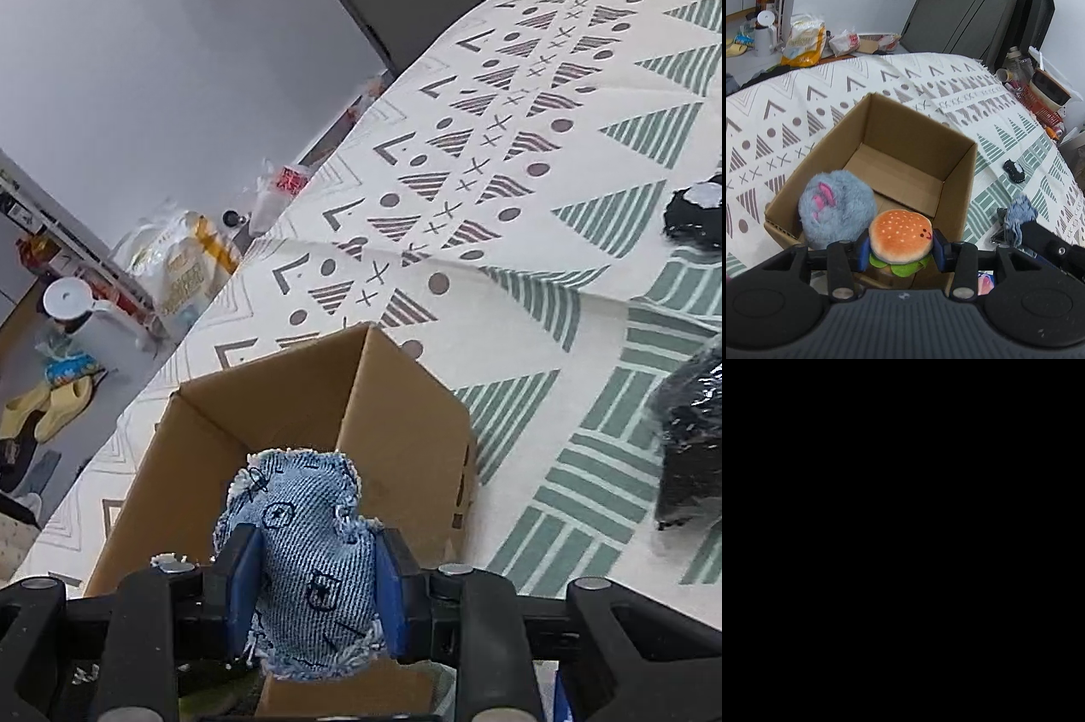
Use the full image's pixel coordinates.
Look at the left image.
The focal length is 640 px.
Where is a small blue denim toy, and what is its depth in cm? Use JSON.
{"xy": [305, 549], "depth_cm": 13.3}
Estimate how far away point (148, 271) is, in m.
1.253
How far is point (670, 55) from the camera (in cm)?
37.9
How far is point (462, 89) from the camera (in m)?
0.520
